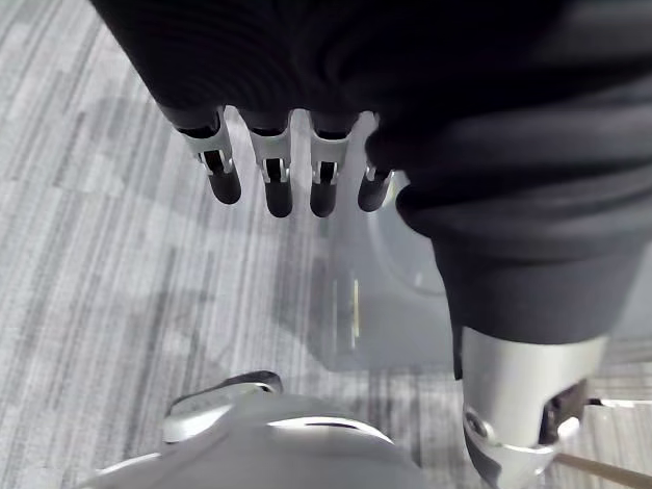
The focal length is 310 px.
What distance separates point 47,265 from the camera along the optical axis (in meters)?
0.538

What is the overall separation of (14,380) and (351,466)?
0.567 m

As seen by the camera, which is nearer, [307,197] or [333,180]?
[333,180]

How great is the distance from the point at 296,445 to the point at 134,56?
0.717 feet

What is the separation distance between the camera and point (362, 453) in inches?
8.25

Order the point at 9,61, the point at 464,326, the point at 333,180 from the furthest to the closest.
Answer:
the point at 9,61 → the point at 333,180 → the point at 464,326

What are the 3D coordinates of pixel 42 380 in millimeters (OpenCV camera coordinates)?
(-430, 206, 483)

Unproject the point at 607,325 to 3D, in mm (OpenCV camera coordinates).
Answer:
(68, 19, 72)

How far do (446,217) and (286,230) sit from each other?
1.913 ft

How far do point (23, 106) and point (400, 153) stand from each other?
84.8 centimetres

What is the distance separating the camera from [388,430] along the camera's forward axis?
1.816ft

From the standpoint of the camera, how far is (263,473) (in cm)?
17.4

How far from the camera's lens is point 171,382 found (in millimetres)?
514

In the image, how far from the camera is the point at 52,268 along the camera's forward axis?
1.763ft

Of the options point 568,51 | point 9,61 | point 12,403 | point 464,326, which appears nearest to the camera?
point 568,51

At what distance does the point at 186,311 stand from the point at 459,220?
0.571 m

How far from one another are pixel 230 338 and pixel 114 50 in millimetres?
664

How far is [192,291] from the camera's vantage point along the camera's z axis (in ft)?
1.863

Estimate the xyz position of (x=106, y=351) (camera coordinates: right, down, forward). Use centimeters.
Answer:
(-35.2, 17.2, 51.3)

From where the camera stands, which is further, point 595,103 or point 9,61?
point 9,61

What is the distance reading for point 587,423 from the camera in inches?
24.73

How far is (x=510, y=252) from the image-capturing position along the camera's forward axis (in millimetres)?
64
